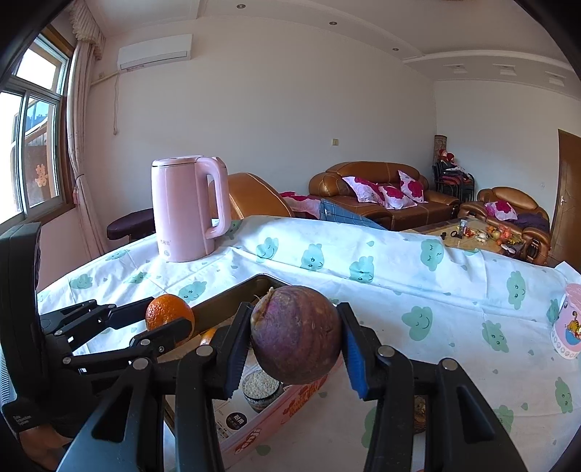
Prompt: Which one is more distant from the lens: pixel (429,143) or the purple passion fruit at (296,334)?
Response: pixel (429,143)

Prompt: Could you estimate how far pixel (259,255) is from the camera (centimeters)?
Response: 44.1

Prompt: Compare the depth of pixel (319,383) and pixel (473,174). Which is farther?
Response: pixel (473,174)

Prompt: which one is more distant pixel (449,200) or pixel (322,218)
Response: pixel (449,200)

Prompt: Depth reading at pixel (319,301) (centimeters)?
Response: 9.6

